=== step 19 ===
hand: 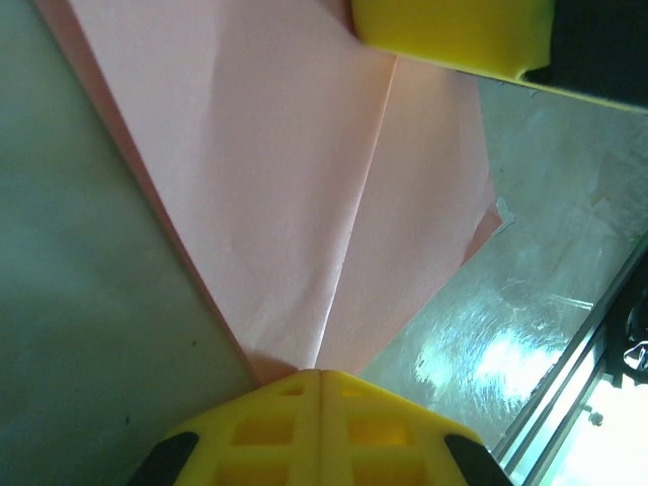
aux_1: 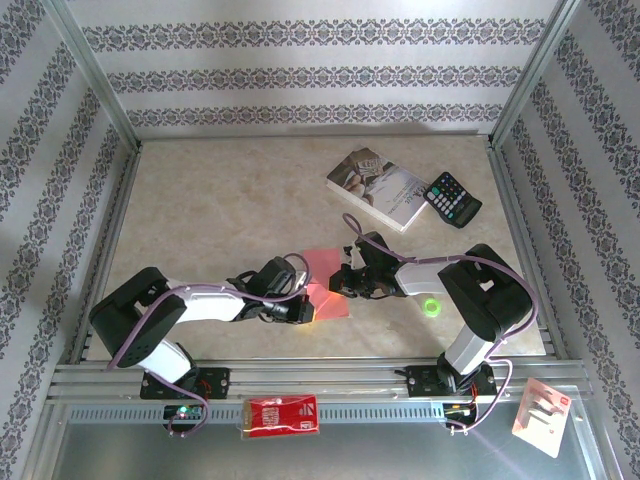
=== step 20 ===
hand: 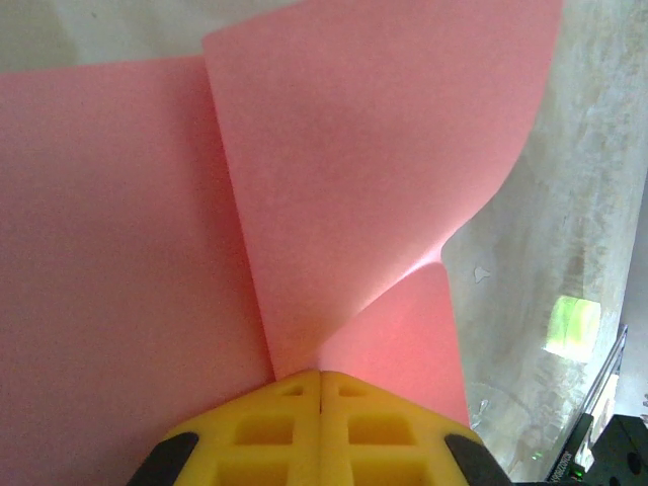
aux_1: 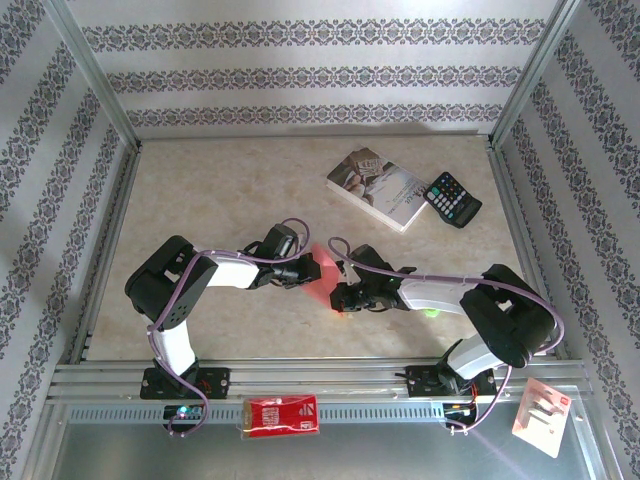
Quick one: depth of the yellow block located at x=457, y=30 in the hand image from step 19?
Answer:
~6.7 cm
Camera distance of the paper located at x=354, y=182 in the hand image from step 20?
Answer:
~8.7 cm
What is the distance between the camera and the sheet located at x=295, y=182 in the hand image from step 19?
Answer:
~8.3 cm
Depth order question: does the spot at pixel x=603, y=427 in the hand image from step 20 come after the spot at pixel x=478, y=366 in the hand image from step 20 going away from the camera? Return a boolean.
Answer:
true
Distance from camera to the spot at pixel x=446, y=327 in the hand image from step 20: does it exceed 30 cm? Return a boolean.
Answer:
false
